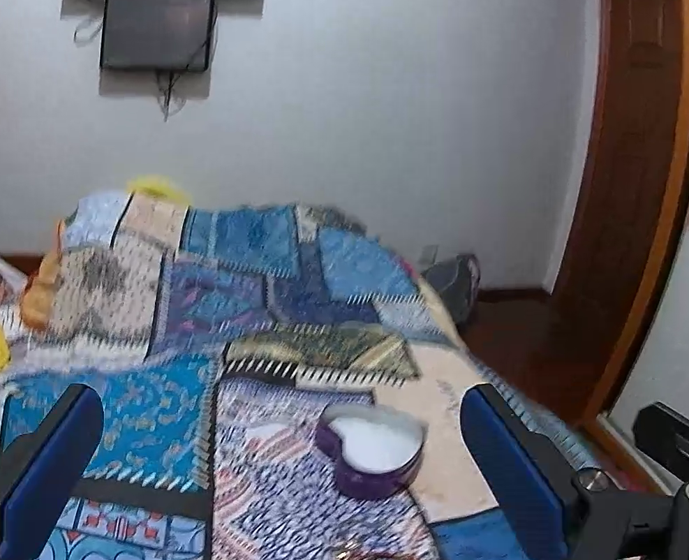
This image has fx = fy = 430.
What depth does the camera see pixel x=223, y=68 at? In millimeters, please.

~1369 millimeters.

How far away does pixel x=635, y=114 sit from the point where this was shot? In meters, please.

~1.57 meters.

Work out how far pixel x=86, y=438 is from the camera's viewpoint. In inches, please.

~3 inches.

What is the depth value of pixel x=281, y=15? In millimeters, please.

~1348 millimeters.

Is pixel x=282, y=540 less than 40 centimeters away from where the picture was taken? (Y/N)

Y.

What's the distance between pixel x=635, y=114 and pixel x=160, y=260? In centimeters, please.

~206 centimeters.

